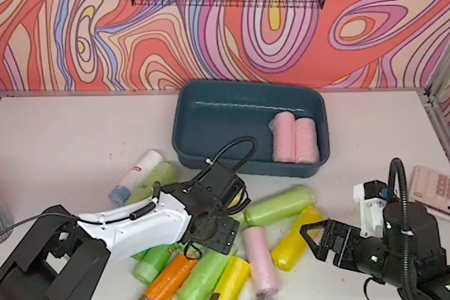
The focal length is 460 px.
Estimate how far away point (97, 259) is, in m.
0.48
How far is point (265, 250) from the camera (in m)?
0.91
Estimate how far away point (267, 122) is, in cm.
112.7
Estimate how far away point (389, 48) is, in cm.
116.4
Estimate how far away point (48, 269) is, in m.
0.53
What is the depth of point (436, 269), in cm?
61.9
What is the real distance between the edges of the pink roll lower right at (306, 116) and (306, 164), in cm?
12.7
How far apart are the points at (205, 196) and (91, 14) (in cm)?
57.8
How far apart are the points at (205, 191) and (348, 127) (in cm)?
58.5
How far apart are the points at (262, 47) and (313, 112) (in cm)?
20.6
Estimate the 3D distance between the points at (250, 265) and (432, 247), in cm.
35.8
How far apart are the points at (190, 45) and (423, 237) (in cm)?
72.6
